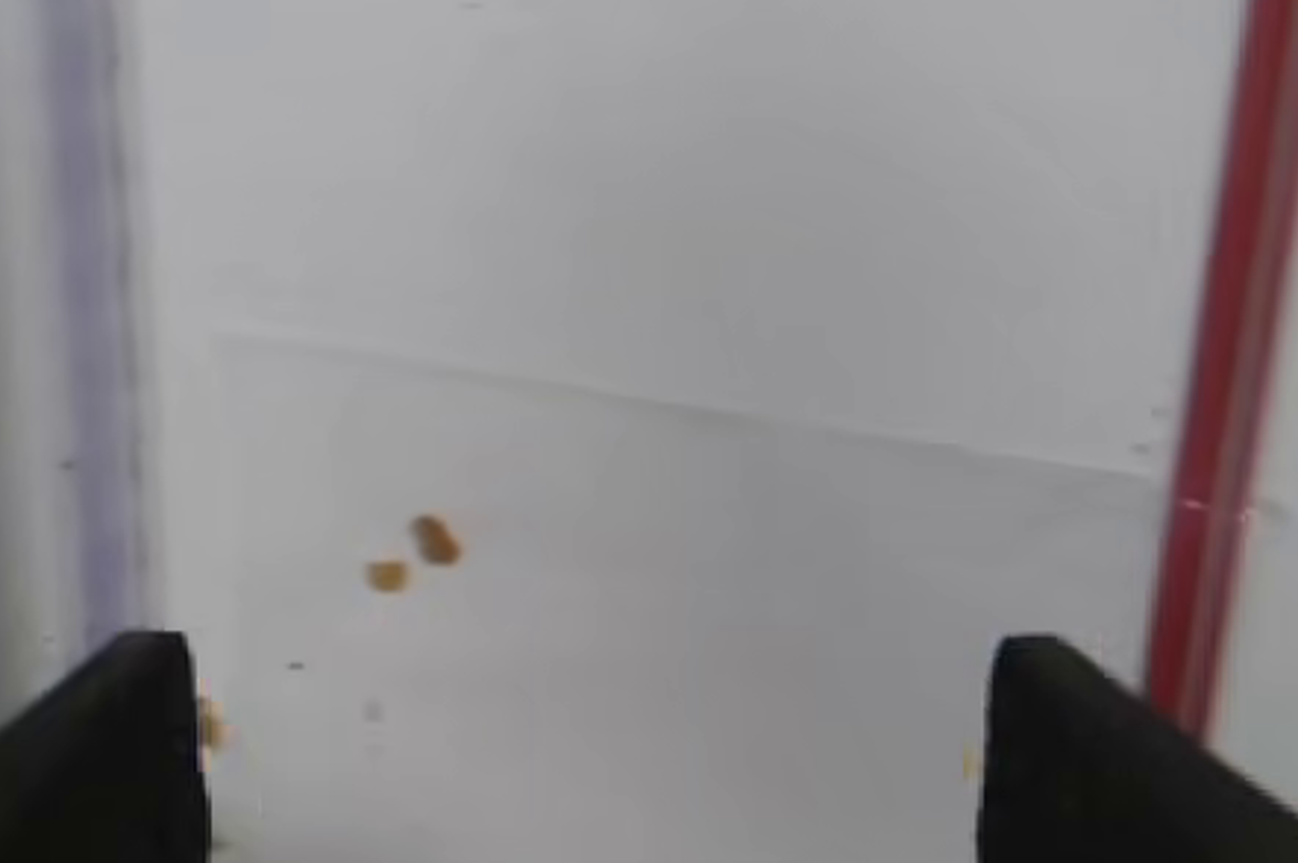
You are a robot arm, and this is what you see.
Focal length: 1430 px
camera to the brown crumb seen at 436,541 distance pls 222 millimetres
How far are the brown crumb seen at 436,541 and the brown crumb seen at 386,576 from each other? 10 millimetres
